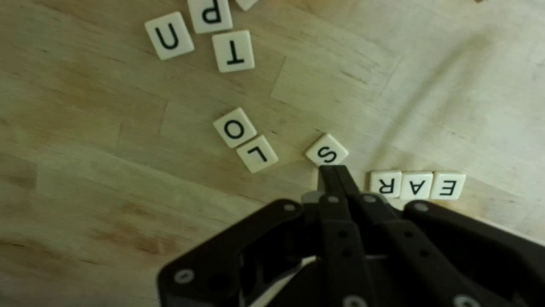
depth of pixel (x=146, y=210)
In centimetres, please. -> 21 cm
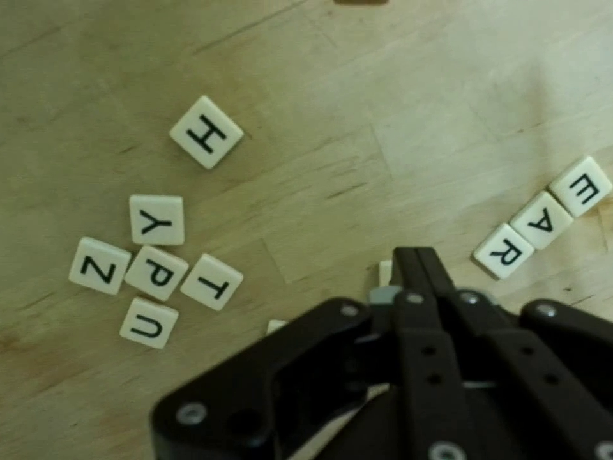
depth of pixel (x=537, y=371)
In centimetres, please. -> 9 cm
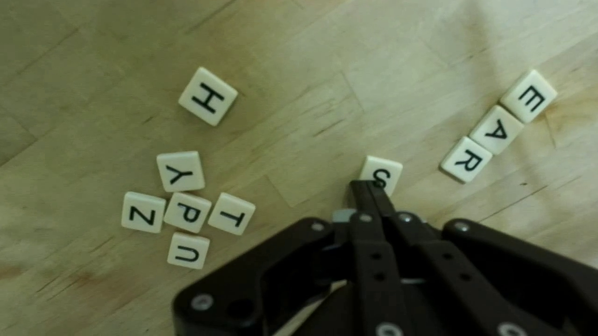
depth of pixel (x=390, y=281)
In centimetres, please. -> 9 cm
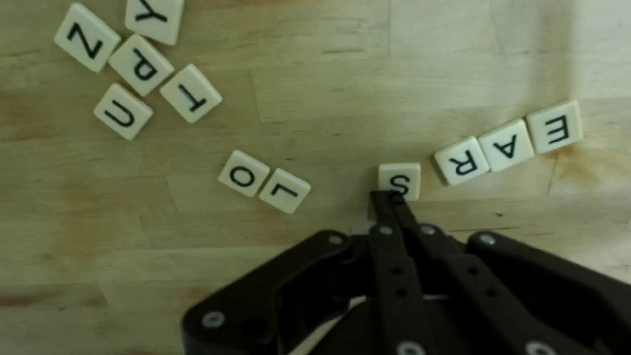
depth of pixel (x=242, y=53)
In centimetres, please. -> 14 cm
